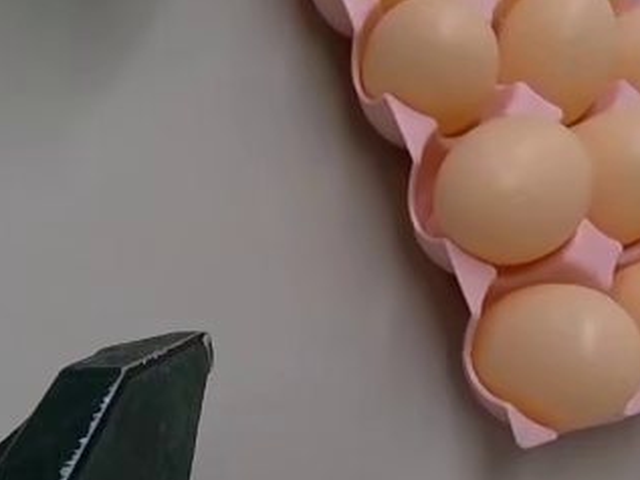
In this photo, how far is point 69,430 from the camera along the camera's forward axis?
0.222 feet

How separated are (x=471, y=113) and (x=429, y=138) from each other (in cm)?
1.7

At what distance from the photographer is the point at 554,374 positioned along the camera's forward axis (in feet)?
0.636

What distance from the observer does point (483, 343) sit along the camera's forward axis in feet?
0.670

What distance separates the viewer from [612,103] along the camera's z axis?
0.254 metres

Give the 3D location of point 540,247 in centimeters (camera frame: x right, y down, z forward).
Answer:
(5.9, 0.2, 20.9)

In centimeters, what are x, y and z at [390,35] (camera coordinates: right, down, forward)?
(2.1, -5.8, 23.1)

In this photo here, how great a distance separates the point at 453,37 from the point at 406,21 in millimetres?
14

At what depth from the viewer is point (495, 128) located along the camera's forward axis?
21.7 centimetres

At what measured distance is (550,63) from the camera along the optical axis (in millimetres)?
252

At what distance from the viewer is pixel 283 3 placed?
0.282 m

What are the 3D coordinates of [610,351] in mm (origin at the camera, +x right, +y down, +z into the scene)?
(74, 28, 195)

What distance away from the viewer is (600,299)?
0.204 meters

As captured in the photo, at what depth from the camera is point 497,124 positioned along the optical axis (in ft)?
0.716
